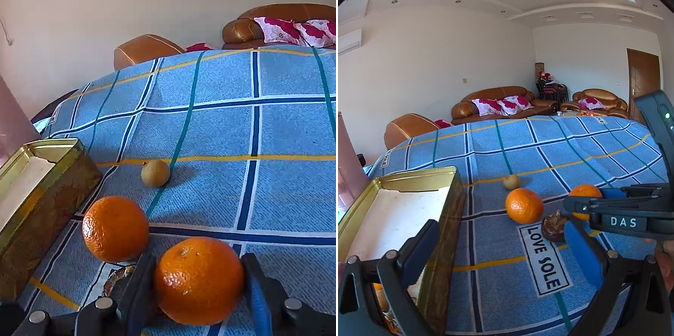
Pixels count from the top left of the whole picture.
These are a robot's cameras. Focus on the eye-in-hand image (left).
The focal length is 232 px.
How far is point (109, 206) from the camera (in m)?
0.146
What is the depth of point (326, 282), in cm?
10.9
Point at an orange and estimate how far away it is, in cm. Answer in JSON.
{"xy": [199, 281], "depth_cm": 9.2}
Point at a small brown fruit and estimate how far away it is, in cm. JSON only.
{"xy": [155, 174], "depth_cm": 19.4}
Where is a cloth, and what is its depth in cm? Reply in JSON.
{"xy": [307, 203], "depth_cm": 14.9}
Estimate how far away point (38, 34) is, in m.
1.439
